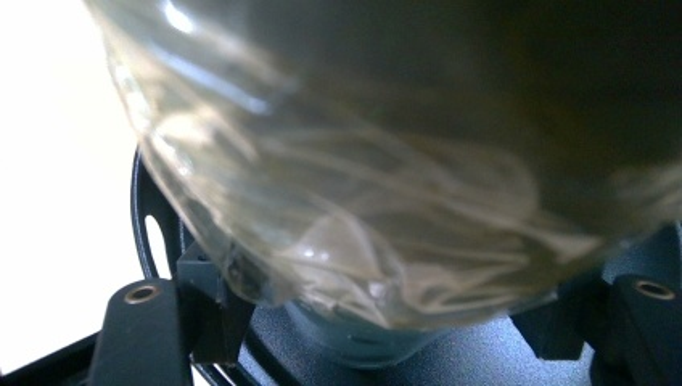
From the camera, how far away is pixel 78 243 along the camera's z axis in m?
0.164

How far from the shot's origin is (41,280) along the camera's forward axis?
0.155 meters

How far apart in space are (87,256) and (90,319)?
3.0 cm

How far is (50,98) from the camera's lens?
0.213 metres

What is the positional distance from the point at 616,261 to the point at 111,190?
23.4 cm

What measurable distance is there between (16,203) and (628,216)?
29.1 centimetres

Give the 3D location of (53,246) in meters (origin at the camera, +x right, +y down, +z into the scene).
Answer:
(-0.135, 0.026, 0.163)

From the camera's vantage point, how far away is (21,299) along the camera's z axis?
15.0 cm

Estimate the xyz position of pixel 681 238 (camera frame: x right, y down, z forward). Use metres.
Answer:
(0.146, 0.020, 0.149)

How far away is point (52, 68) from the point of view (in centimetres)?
22.6

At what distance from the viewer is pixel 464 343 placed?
113 millimetres

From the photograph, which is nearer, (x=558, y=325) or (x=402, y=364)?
(x=558, y=325)

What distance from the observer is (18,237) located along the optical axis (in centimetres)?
16.5

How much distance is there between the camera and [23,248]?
0.162 m

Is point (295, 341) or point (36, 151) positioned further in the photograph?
point (36, 151)

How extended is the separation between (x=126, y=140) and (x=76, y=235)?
58mm

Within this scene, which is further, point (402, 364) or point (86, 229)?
point (86, 229)

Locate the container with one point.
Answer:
(386, 176)
